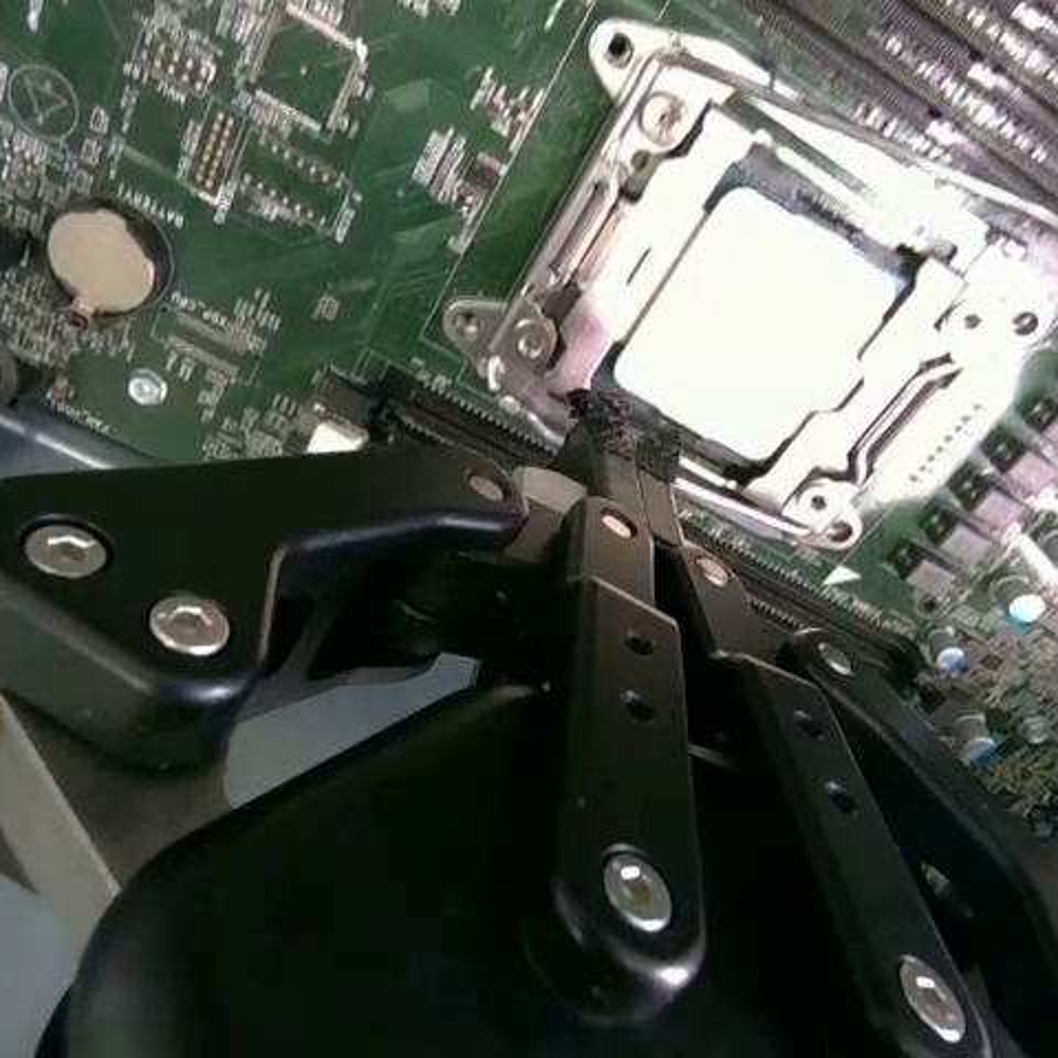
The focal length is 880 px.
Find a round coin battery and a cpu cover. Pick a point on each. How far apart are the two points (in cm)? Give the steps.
Round coin battery: pixel (109, 258), depth ≈ 16.4 cm
Cpu cover: pixel (547, 274), depth ≈ 16.3 cm
Offset in the image plane ≈ 8.3 cm
Depth offset = 16.4 − 16.3 = 0.1 cm
Total distance = √(offset in the image plane² + depth offset²) = √(8.3² + 0.1²) = 8.3 cm
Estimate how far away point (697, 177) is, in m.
0.152
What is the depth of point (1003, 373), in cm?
17.5
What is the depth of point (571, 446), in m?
0.155
